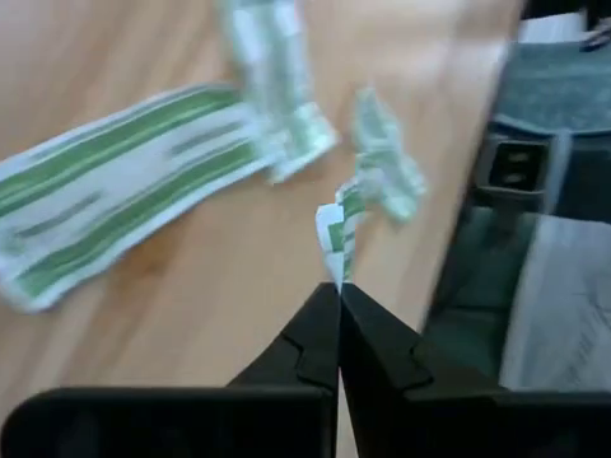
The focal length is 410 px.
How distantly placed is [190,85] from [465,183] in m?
0.239

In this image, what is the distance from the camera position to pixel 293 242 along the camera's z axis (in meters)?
0.161

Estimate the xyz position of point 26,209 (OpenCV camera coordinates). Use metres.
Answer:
(-0.061, -0.004, 0.088)

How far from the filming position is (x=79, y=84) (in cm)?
9.3

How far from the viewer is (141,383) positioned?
11.9 cm

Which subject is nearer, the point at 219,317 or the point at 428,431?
the point at 428,431

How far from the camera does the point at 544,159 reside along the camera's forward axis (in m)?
0.314

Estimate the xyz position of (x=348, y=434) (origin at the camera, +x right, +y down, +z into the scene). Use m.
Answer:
(0.023, 0.113, 0.225)

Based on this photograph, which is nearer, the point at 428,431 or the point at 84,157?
the point at 428,431

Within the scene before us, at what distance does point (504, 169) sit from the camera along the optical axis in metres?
0.320

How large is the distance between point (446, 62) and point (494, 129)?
11.8 centimetres

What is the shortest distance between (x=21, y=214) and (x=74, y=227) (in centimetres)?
1.1

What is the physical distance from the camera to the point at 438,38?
228 mm

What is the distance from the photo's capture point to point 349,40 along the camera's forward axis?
167 millimetres

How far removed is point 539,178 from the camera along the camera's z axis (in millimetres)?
314

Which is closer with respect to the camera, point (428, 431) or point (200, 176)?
point (428, 431)

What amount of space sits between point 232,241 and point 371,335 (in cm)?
7.4
